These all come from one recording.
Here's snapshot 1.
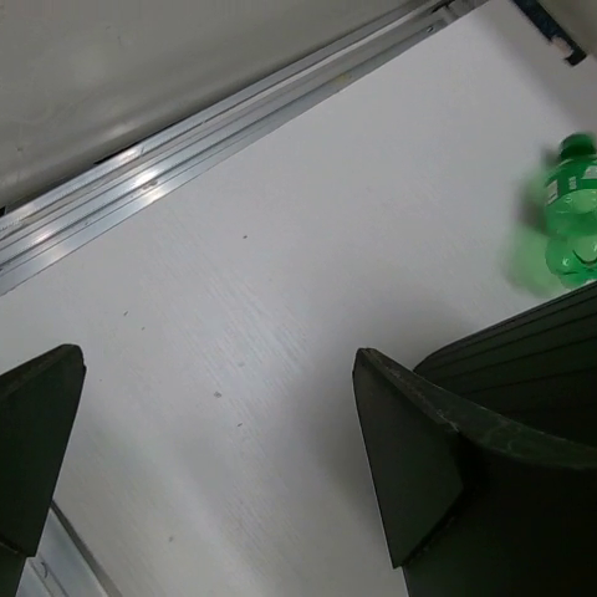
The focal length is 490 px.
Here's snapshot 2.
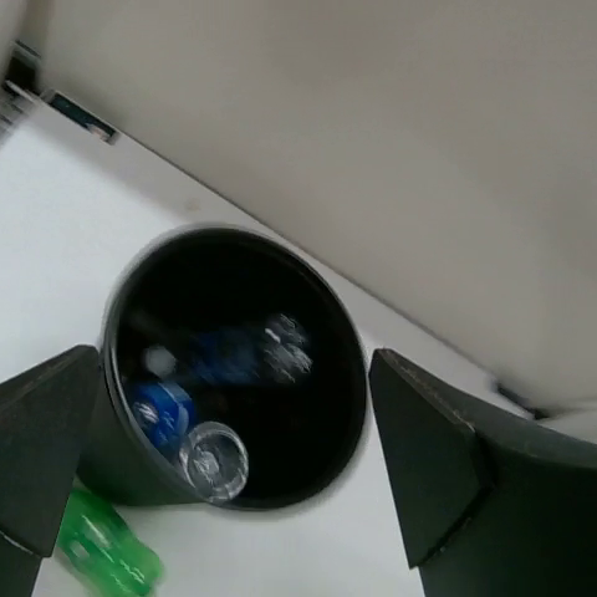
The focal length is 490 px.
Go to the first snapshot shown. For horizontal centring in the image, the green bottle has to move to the left.
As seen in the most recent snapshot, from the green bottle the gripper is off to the right.
